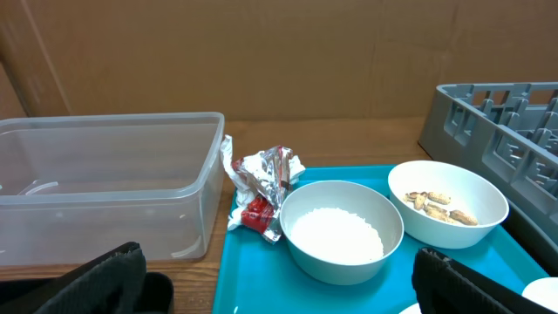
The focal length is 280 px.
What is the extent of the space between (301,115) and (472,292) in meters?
0.570

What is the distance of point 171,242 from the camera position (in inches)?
11.00

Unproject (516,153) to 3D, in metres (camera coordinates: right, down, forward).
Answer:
(0.265, -0.005, 0.314)

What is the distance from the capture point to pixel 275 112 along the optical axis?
62.0cm

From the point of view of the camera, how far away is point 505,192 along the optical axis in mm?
321

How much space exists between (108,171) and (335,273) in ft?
1.183

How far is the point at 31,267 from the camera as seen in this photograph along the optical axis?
29.2cm

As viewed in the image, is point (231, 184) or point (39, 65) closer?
point (231, 184)

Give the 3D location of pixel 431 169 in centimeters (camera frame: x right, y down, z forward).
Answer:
(19.5, 1.5, 36.4)

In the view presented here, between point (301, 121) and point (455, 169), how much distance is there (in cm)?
32.7

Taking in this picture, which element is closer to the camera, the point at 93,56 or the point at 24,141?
the point at 24,141

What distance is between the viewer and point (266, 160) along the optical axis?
1.175ft

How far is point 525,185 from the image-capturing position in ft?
0.981

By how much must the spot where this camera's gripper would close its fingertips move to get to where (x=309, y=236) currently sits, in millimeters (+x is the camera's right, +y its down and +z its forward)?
(33, 51, 210)

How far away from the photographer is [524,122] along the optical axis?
49.8cm

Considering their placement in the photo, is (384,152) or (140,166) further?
(384,152)

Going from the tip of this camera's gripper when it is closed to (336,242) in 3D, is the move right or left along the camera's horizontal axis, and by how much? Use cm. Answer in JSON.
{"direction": "right", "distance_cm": 6.1}

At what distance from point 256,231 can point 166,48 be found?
0.433 metres

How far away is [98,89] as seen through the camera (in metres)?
0.609

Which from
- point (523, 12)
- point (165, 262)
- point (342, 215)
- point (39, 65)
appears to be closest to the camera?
point (165, 262)

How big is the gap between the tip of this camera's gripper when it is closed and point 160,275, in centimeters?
17.7

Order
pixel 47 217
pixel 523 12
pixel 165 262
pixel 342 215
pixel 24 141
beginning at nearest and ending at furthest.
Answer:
pixel 47 217 → pixel 165 262 → pixel 342 215 → pixel 24 141 → pixel 523 12

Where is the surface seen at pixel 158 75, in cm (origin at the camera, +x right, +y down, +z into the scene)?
(-25.4, -17.2, 58.9)

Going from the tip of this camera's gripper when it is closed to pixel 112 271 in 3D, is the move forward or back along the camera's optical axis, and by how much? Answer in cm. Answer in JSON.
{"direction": "back", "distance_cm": 1.8}

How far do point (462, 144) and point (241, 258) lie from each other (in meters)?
0.338

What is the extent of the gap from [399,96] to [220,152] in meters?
0.443

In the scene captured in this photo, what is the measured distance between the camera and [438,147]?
455 millimetres
